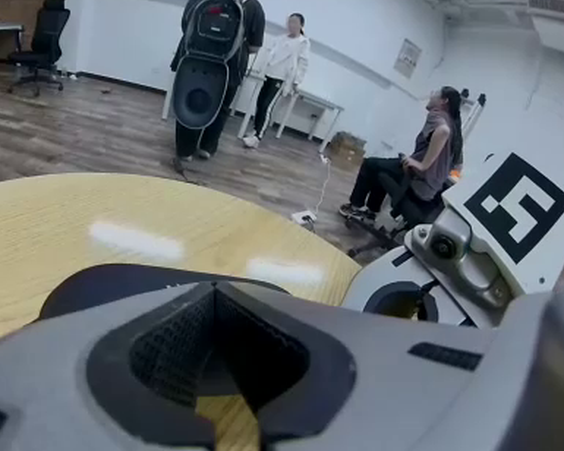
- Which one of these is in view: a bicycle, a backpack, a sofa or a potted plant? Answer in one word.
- Backpack
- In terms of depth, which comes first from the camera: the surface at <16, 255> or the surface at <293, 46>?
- It looks like the surface at <16, 255> is nearer.
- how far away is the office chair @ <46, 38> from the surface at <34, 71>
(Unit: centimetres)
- Straight line: 43.4 centimetres.
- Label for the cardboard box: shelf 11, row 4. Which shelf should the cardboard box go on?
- The cardboard box should go on shelf 11.
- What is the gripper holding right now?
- Nothing that can be seen.
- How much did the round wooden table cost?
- The photo can't show what the table cost.
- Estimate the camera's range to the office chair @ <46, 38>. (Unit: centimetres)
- The depth is 91.5 centimetres.
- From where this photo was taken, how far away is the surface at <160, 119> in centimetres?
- 196.4 centimetres.
